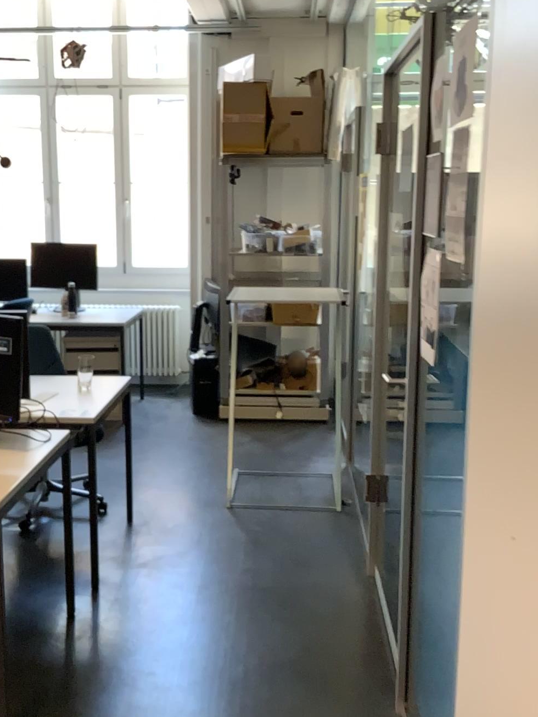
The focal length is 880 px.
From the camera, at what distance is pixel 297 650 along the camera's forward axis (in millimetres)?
3148

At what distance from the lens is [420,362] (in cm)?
249

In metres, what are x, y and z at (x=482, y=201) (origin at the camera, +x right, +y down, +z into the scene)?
(0.41, -0.30, 1.72)

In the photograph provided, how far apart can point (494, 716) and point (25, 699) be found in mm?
1741

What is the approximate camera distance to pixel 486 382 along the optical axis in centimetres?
164

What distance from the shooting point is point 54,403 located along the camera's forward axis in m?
3.71

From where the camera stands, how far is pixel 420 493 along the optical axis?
2558 mm

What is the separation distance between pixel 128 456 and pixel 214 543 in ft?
2.00

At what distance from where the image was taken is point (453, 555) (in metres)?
2.21

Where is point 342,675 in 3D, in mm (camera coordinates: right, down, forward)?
(247, 1066, 2996)

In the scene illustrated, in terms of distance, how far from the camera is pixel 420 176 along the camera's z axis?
2534 mm

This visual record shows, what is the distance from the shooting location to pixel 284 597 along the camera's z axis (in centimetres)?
357

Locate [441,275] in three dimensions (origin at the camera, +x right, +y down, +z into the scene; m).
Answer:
(0.45, -0.22, 2.34)

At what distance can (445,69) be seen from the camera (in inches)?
92.1
